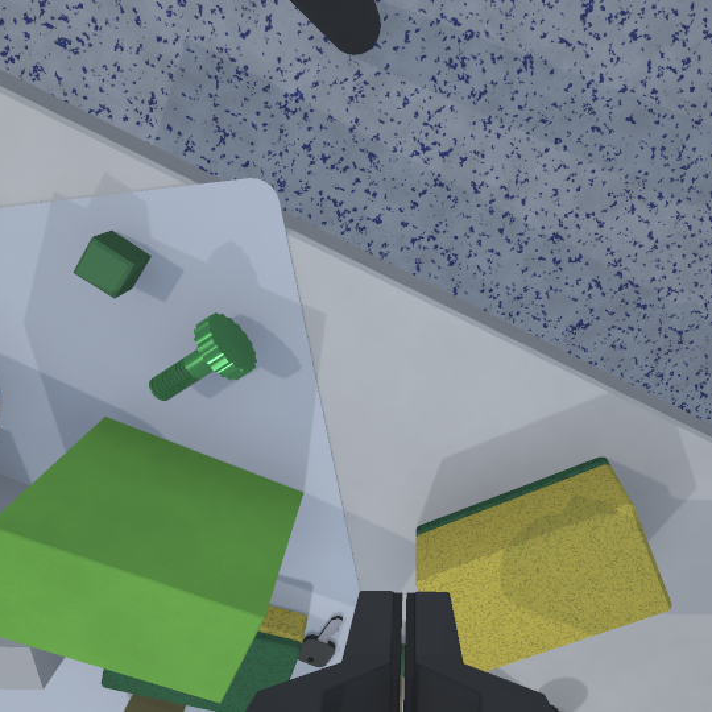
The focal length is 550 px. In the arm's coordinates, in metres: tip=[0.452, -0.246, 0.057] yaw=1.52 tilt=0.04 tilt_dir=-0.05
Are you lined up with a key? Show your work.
Key: at (321, 645)
Spot straight below the gripper: (409, 405)
Error right in the image ≈ -0.047 m
Error up in the image ≈ -0.156 m
Image right, in the arm's axes = (cos(yaw), sin(yaw)) = (cos(1.52), sin(1.52)) = (0.051, 0.999)
Image up, in the arm's axes = (-sin(yaw), cos(yaw)) = (-0.999, 0.051)
Move = error right × image right + error up × image up = -0.047 × (0.051, 0.999) + (-0.156) × (-0.999, 0.051) = (0.153, -0.055) m
New position = tip + move = (0.452, -0.246) + (0.153, -0.055) = (0.605, -0.301) m
Distance to move = √(0.153² + (-0.055)²) = 0.163 m
Lined up (within 0.02 m)? 0.163 ≥ 0.02, so no
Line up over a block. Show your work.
Block: at (137, 561)
Spot straight below the gripper: (409, 405)
Error right in the image ≈ -0.100 m
Error up in the image ≈ -0.030 m
Image right, in the arm's axes = (cos(yaw), sin(yaw)) = (cos(1.52), sin(1.52)) = (0.051, 0.999)
Image up, in the arm's axes = (-sin(yaw), cos(yaw)) = (-0.999, 0.051)
Move = error right × image right + error up × image up = -0.100 × (0.051, 0.999) + (-0.030) × (-0.999, 0.051) = (0.025, -0.101) m
New position = tip + move = (0.452, -0.246) + (0.025, -0.101) = (0.477, -0.347) m
Distance to move = √(0.025² + (-0.101)²) = 0.104 m
Already lined up (within 0.02 m)? 0.104 ≥ 0.02, so no
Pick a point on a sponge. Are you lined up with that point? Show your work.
Sponge: at (542, 566)
Spot straight below the gripper: (409, 405)
Error right in the image ≈ 0.062 m
Error up in the image ≈ -0.059 m
Image right, in the arm's axes = (cos(yaw), sin(yaw)) = (cos(1.52), sin(1.52)) = (0.051, 0.999)
Image up, in the arm's axes = (-sin(yaw), cos(yaw)) = (-0.999, 0.051)
Move = error right × image right + error up × image up = 0.062 × (0.051, 0.999) + (-0.059) × (-0.999, 0.051) = (0.062, 0.059) m
New position = tip + move = (0.452, -0.246) + (0.062, 0.059) = (0.514, -0.187) m
Distance to move = √(0.062² + 0.059²) = 0.086 m
Lined up (within 0.02 m)? 0.086 ≥ 0.02, so no
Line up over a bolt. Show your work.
Bolt: at (215, 354)
Spot straight below the gripper: (409, 405)
Error right in the image ≈ -0.079 m
Error up in the image ≈ 0.036 m
Image right, in the arm's axes = (cos(yaw), sin(yaw)) = (cos(1.52), sin(1.52)) = (0.051, 0.999)
Image up, in the arm's axes = (-sin(yaw), cos(yaw)) = (-0.999, 0.051)
Move = error right × image right + error up × image up = -0.079 × (0.051, 0.999) + 0.036 × (-0.999, 0.051) = (-0.040, -0.077) m
New position = tip + move = (0.452, -0.246) + (-0.040, -0.077) = (0.412, -0.323) m
Distance to move = √((-0.040)² + (-0.077)²) = 0.087 m
Already lined up (within 0.02 m)? 0.087 ≥ 0.02, so no
